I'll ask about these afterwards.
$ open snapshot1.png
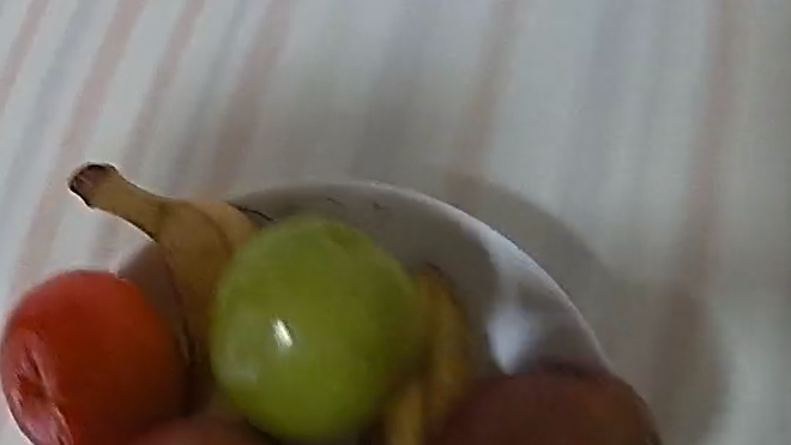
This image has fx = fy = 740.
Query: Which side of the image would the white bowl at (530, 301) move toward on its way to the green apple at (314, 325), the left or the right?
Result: left
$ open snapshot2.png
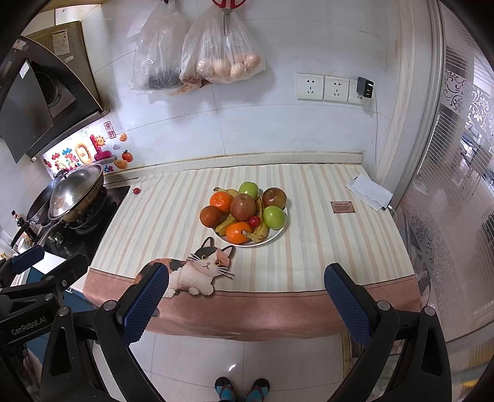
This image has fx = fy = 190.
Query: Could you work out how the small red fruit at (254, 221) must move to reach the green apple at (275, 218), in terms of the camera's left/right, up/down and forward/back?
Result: right: 48 mm; up: 7 mm; back: 12 mm
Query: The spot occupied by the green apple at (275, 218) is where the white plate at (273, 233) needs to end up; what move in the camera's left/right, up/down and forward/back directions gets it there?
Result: right: 0 mm; up: 40 mm; back: 23 mm
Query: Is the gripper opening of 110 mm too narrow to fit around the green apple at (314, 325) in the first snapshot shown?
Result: no
